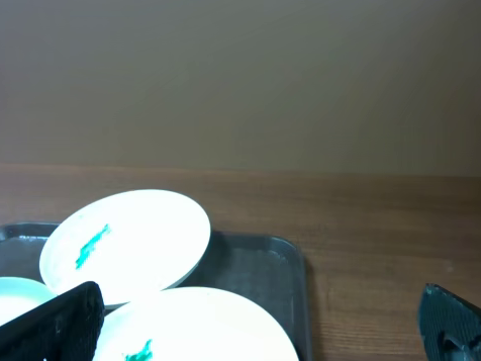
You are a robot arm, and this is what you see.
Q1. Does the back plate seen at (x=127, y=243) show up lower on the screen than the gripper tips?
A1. no

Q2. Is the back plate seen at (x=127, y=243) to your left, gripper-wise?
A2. yes

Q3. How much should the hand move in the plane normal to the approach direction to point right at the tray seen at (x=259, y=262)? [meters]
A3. 0.004m to the left, 0.180m down

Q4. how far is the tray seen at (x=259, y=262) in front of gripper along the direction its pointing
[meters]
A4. 0.239m

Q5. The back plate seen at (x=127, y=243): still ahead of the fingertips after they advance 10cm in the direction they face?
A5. yes

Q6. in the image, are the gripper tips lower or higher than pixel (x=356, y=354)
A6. higher

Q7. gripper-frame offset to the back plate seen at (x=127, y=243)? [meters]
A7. 0.167m to the left, 0.172m down, 0.263m forward

